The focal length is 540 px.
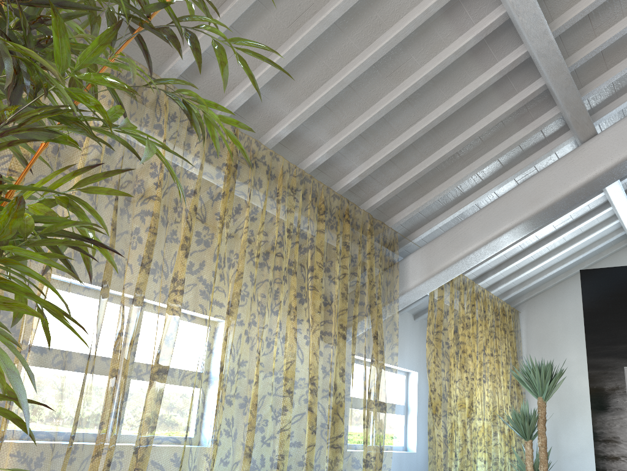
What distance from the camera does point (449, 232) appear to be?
15.7 ft

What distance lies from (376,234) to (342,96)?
6.07 meters

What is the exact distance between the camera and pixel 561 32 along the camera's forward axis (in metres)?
3.59

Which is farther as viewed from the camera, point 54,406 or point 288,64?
point 54,406

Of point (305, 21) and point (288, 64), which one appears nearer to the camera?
point (305, 21)

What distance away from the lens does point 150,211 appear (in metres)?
8.17

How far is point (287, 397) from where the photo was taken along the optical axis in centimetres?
1160

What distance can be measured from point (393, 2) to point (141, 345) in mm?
6157

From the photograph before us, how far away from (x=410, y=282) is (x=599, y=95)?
7.08 feet

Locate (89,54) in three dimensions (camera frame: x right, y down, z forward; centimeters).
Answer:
(-36, -29, 88)

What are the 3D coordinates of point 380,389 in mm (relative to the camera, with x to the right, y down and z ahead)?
(2209, 5053, 17888)

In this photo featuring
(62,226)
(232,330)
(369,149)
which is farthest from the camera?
(232,330)

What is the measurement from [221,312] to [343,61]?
551 centimetres

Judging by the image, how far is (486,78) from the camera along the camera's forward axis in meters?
3.74

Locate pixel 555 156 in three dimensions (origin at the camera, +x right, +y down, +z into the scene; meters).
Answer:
(2.17, -0.71, 4.86)

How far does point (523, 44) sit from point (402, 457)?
456cm

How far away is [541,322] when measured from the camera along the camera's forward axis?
23.7 ft

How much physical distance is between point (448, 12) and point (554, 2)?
0.75m

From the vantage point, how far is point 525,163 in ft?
15.6

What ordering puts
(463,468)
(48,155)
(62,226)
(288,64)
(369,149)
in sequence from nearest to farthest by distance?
(62,226) → (288,64) → (369,149) → (48,155) → (463,468)

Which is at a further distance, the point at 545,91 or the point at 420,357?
the point at 420,357

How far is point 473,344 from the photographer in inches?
678

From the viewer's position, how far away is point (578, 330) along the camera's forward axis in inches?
273
